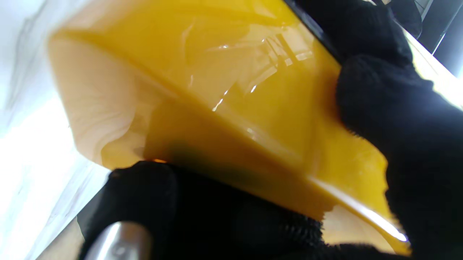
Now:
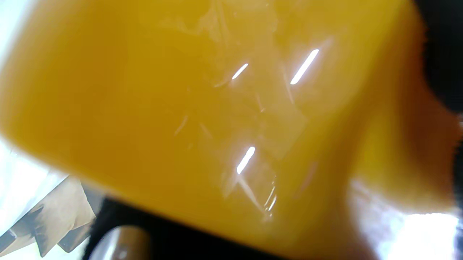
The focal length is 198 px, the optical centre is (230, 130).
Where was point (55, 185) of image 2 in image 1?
[49, 241]
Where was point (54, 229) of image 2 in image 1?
out of view
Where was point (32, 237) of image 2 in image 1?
out of view
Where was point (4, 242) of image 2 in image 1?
out of view
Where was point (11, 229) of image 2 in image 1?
out of view
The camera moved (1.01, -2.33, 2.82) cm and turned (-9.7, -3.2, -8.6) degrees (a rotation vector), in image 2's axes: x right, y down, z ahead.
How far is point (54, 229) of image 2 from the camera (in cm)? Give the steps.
In image 1: out of view, so can't triangulate
Estimated depth: about 56.6 cm
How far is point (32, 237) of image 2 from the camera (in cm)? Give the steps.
In image 1: out of view, so can't triangulate
Estimated depth: about 56.0 cm
